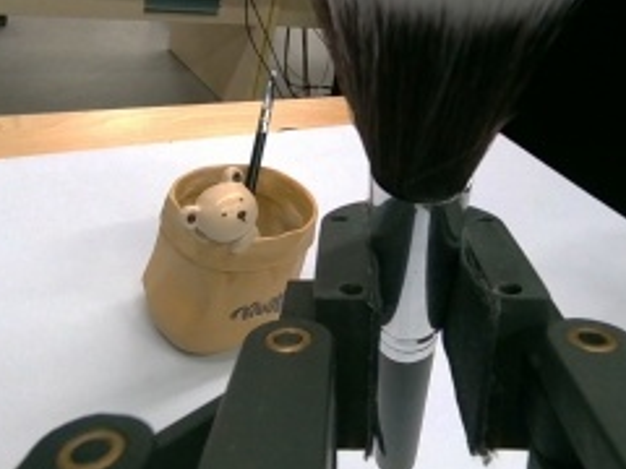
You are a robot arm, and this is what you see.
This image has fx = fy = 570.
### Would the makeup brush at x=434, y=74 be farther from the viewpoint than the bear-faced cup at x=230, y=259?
no

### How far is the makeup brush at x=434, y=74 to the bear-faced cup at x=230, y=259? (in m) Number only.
0.212

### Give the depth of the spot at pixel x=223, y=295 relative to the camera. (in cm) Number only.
27.9

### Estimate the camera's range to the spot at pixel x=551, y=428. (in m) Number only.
0.070

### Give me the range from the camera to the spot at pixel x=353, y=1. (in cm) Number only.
6.4

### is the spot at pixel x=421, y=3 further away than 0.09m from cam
no

